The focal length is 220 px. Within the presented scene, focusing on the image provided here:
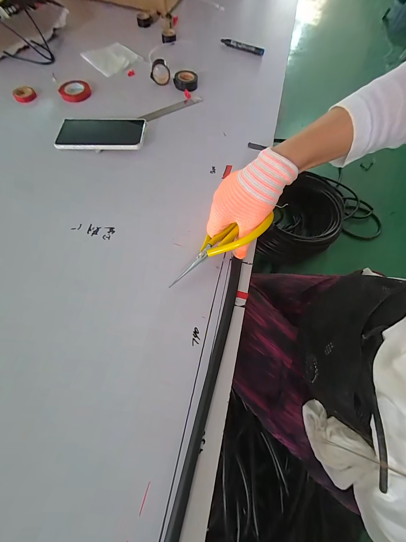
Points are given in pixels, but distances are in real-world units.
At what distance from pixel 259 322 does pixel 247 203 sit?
0.204m

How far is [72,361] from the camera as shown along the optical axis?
0.460 meters

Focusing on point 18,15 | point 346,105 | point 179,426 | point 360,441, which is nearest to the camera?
point 346,105

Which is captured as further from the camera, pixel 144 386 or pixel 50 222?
pixel 50 222

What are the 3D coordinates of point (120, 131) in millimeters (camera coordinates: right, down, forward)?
(-153, -257, 409)

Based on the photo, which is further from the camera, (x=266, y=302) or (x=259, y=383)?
(x=266, y=302)

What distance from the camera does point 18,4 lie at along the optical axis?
498 millimetres

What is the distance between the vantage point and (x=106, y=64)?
0.533 m

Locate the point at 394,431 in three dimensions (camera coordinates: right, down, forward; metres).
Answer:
(0.181, 0.151, 0.209)

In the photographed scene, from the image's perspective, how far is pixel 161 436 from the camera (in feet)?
1.224

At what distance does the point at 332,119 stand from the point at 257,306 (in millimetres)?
277

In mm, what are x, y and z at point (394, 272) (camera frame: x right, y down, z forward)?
(1250, 11, 1441)

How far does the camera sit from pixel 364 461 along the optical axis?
271mm

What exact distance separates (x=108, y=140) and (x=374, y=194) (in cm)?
146.7

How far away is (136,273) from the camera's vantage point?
0.591 meters

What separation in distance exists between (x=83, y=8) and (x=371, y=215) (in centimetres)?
150.7

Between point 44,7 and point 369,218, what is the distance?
1.536 meters

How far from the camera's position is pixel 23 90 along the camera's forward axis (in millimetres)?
470

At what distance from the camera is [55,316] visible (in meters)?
0.504

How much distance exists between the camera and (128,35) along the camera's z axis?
64.8 centimetres

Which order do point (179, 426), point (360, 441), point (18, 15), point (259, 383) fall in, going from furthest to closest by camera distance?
point (18, 15), point (179, 426), point (259, 383), point (360, 441)

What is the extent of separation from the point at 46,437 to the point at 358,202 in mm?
1623

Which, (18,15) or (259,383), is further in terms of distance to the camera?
(18,15)
